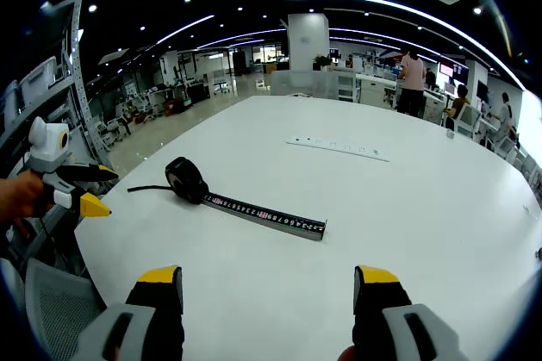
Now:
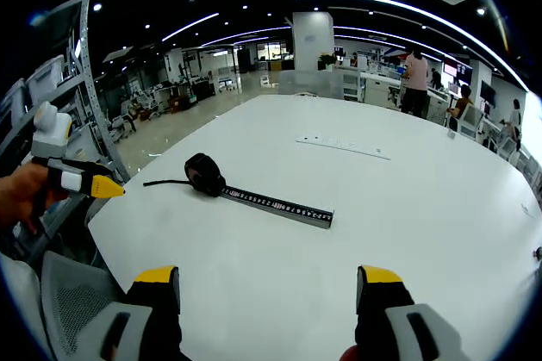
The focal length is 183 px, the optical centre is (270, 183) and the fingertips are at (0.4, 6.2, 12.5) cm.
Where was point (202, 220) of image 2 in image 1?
[184, 228]
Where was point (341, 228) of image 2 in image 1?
[335, 239]
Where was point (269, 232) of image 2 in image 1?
[253, 244]
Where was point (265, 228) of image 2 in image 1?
[252, 239]
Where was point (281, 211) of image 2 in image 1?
[267, 221]
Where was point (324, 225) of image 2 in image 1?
[316, 237]
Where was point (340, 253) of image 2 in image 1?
[334, 265]
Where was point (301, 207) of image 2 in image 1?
[289, 216]
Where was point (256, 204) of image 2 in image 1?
[240, 213]
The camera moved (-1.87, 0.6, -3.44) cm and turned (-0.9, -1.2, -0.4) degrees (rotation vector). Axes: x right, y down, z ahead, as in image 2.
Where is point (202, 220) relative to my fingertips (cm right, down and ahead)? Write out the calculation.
Same point in image 1: (184, 228)
Lens distortion: too large to triangulate
Depth by eye ~ 33.4 cm
Right of the camera ~ -13.4 cm
Down from the camera ~ 7.1 cm
Offset = (right, down, depth) - fingertips = (-13.4, 7.1, 33.4) - (0.4, 6.2, 12.5) = (-13.8, 0.9, 20.9) cm
Between the fingers? no
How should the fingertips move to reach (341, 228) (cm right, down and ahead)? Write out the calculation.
Same point in image 1: (335, 239)
Lens distortion: small
Without the rotation = (335, 239) rotated by (0.9, 1.2, 0.4) degrees = (339, 237)
Shift in y = 237 - 228 = 9 px, too small to triangulate
Depth by eye ~ 29.2 cm
Right of the camera ~ 12.3 cm
Down from the camera ~ 7.7 cm
Offset = (right, down, depth) - fingertips = (12.3, 7.7, 29.2) - (0.4, 6.2, 12.5) = (11.9, 1.5, 16.7) cm
Between the fingers? no
